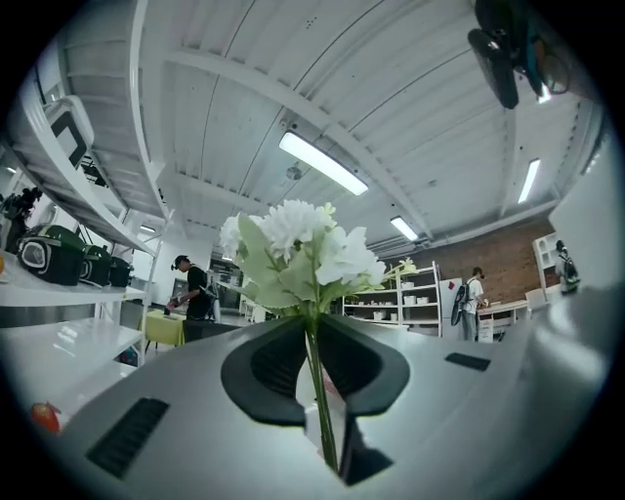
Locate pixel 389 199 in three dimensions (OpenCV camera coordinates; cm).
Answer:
(140.5, -80.8, 239.4)

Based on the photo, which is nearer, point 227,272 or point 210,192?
point 210,192

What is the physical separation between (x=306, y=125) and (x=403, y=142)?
115.1cm

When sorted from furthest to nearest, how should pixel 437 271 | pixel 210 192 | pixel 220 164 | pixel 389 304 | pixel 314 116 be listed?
pixel 389 304
pixel 437 271
pixel 210 192
pixel 220 164
pixel 314 116

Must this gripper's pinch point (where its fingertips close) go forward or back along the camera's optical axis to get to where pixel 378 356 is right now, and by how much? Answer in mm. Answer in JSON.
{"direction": "back", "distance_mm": 53}

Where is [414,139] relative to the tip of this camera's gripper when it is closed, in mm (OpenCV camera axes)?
(1211, -1295, 1181)

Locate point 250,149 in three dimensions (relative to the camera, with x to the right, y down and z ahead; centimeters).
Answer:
(-76.5, -121.4, 161.7)

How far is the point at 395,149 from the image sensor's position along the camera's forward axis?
58.48 inches

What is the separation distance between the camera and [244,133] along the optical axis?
1392mm

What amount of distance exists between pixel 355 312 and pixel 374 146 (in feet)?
15.760

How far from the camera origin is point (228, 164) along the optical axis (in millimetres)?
1813

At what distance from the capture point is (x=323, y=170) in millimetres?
1496

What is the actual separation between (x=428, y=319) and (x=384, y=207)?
3.032 metres

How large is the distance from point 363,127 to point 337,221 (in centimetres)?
207.6

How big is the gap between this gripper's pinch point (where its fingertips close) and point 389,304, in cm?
450.2

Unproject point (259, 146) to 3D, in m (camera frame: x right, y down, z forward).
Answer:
(-0.637, -1.221, 1.587)

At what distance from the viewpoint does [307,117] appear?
3.578 feet

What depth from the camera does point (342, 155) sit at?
66.17 inches

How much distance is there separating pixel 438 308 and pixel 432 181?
8.765ft

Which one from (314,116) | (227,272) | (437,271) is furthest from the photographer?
(227,272)

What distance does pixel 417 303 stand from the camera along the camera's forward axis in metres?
3.014

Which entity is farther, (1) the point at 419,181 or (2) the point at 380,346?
(1) the point at 419,181

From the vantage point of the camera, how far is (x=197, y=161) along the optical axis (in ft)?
5.533

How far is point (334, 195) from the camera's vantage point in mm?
2435

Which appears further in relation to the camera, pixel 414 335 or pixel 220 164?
pixel 220 164

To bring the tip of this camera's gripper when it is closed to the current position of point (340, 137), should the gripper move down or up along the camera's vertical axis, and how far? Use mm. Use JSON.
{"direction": "up", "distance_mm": 1151}

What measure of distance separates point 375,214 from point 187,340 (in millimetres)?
3333
